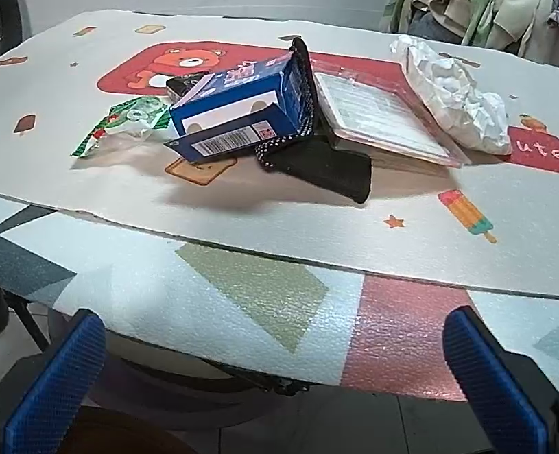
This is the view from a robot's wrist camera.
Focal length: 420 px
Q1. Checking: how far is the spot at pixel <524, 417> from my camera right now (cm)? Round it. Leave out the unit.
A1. 7

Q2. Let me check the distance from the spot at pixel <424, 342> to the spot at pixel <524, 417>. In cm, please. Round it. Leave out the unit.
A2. 13

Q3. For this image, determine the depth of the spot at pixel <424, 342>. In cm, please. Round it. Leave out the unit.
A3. 19

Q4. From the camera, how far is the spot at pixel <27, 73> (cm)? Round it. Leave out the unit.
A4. 45

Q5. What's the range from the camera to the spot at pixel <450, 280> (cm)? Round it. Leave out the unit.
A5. 22

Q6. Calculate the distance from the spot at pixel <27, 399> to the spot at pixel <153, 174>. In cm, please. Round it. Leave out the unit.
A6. 23

